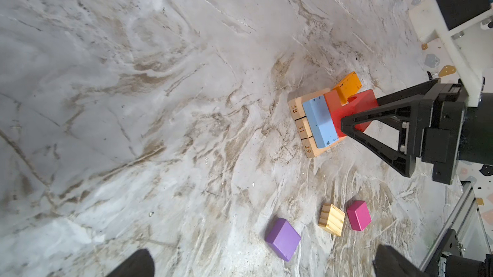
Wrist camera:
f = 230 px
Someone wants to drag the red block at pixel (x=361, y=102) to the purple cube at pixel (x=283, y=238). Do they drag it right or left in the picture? left
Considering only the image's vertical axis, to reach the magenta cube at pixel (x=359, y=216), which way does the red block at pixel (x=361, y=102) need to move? down
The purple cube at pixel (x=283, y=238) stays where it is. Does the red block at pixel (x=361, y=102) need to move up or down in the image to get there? down
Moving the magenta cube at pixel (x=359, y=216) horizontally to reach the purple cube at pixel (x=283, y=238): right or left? left
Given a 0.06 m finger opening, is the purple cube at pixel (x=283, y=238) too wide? no
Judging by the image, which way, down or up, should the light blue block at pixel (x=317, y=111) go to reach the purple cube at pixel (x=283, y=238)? down
